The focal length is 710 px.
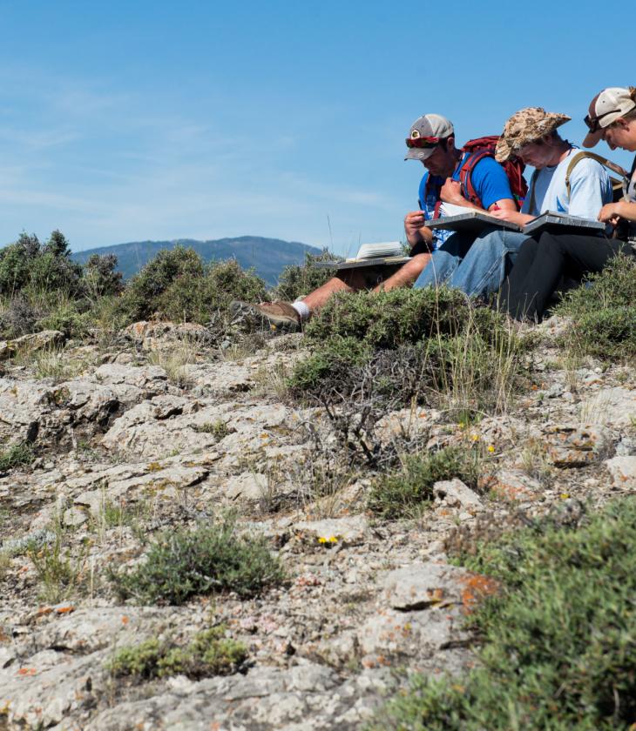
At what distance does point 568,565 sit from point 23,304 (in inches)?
381

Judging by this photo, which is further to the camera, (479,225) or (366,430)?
(479,225)

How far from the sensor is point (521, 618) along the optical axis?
2.05 m

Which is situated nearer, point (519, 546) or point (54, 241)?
point (519, 546)

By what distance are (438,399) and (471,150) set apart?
3.34 metres

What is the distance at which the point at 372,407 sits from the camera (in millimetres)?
4367

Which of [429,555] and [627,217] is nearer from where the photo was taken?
[429,555]

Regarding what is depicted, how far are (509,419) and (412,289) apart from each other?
1.91 m

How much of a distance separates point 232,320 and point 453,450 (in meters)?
5.09

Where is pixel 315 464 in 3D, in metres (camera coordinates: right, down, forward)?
(-0.01, 0.57, 4.13)

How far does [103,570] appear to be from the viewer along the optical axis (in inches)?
131

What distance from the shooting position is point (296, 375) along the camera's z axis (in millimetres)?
5633

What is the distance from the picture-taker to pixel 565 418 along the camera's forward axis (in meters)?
4.50

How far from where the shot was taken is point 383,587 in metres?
2.84

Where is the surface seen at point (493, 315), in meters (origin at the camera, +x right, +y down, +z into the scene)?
(1.43, -0.41, 5.81)

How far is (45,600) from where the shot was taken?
3205mm

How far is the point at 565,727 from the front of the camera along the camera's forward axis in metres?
1.77

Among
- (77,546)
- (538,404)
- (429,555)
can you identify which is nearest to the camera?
(429,555)

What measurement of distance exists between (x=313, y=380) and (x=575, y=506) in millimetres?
2733

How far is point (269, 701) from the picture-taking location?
2.20 metres

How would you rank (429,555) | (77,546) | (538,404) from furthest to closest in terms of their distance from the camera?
1. (538,404)
2. (77,546)
3. (429,555)

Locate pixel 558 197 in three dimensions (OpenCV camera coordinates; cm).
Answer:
(219, -153, 648)

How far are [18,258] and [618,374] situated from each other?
10.3 metres
